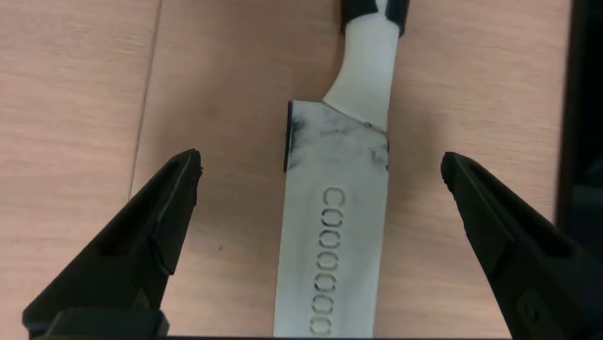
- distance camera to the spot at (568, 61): 0.172 m
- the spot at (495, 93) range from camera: 0.169 m
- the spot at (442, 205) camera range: 0.161 m
